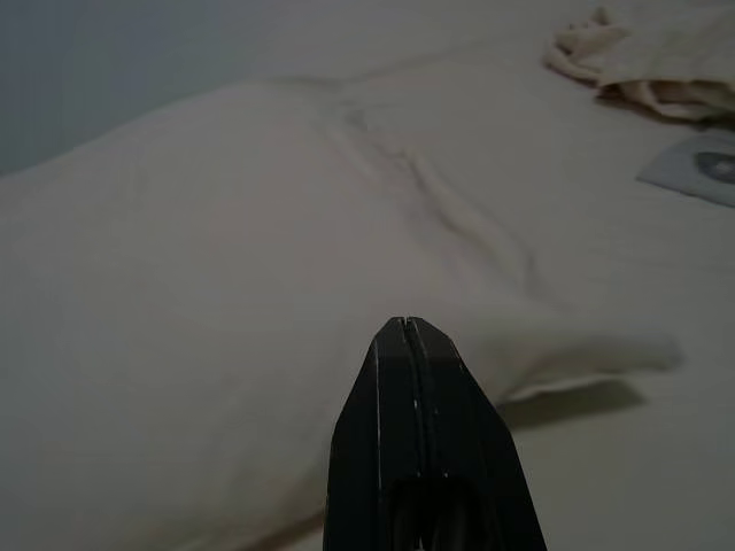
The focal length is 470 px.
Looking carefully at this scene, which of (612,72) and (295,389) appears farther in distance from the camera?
(612,72)

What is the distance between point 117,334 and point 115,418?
0.035m

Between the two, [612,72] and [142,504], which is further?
[612,72]

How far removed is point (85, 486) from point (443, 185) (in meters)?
0.362

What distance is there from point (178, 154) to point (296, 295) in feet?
0.559

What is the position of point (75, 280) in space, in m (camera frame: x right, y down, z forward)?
(-0.135, 0.004, 0.216)

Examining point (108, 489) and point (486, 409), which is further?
point (108, 489)

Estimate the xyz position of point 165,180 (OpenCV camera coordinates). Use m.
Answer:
(-0.120, -0.054, 0.279)

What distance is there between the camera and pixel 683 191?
0.388 meters

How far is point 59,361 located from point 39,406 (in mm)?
18

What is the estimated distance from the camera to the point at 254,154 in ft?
0.956

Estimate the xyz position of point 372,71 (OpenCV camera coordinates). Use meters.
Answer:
(0.009, -0.369, 0.865)

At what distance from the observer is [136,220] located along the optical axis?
0.808 ft

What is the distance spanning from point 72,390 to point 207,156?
0.552ft

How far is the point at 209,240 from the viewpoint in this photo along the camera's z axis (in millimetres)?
223

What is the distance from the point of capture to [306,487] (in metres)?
0.178

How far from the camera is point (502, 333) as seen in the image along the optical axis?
21.2 cm

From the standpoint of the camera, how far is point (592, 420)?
0.233 m

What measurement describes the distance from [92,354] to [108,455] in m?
0.041

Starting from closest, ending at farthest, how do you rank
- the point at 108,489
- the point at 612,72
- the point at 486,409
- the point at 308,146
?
1. the point at 486,409
2. the point at 108,489
3. the point at 308,146
4. the point at 612,72

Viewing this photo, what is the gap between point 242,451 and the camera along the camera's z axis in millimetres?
169

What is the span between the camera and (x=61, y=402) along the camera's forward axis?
175mm

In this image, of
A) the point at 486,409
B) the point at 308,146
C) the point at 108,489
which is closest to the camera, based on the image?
the point at 486,409
